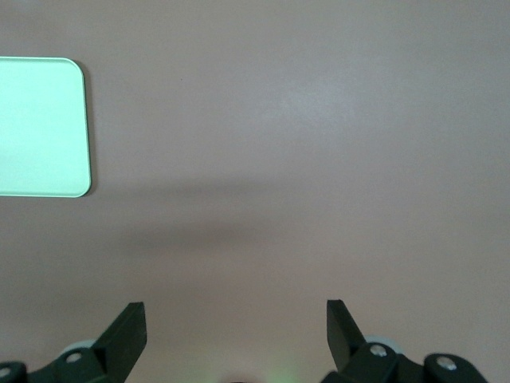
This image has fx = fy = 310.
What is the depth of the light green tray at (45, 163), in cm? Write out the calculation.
Real size ≈ 26.9 cm
Opposite edges: (45, 58), (45, 196)
Size in the image = 196 − 58 = 138 px
Depth = focal length × real size / size in the image = 310 × 26.9 / 138 = 60.4 cm
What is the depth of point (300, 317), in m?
0.665
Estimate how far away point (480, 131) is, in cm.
58.1
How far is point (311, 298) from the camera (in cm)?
65.5
